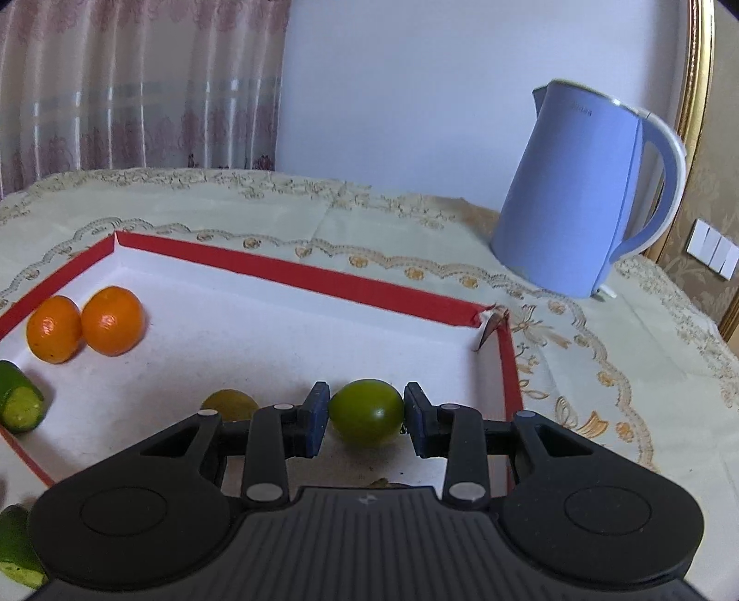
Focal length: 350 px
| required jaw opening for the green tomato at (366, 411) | 0.031 meters |
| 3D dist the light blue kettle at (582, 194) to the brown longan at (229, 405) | 0.359 meters |
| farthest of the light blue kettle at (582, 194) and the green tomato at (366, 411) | the light blue kettle |
